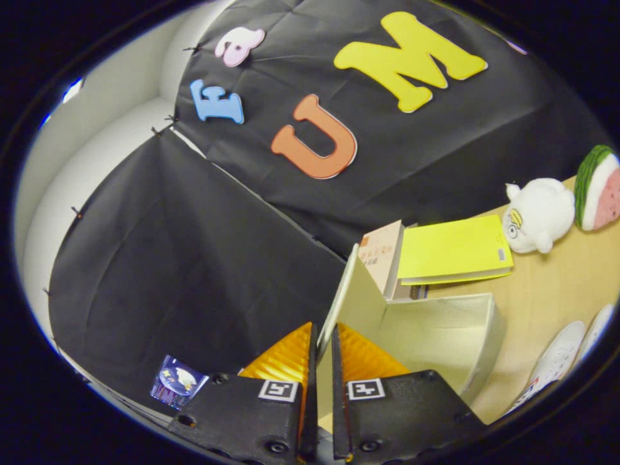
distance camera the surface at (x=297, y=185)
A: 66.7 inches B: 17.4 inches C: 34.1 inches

C

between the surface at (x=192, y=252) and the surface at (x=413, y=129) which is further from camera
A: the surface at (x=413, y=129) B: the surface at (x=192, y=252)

B

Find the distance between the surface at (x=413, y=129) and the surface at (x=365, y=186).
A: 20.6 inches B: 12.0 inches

B

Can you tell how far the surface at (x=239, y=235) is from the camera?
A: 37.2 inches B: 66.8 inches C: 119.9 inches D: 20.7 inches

A

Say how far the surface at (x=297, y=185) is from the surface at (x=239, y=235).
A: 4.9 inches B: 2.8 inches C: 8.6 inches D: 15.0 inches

D

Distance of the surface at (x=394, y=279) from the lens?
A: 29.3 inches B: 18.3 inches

B

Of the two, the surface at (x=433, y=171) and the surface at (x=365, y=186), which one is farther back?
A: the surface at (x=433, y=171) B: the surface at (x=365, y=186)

B

